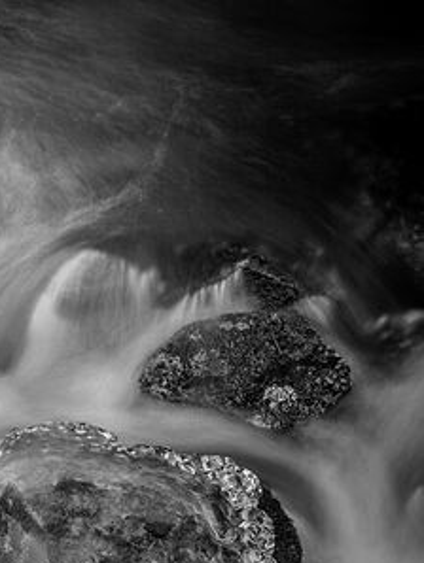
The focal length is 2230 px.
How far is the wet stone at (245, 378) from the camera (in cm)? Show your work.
Edge pixels: (171, 340), (350, 390)
Actual size ~ 27.0 cm
Size in pixels = sqrt((350 - 171)**2 + (390 - 340)**2) = 186 px
Depth = focal length * actual size / size in pixels = 2230 * 27.0 / 186 = 323.7 cm
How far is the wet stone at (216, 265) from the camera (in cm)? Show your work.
Edge pixels: (166, 259), (301, 296)
Actual size ~ 21.1 cm
Size in pixels = sqrt((301 - 166)**2 + (296 - 259)**2) = 140 px
Depth = focal length * actual size / size in pixels = 2230 * 21.1 / 140 = 336.1 cm
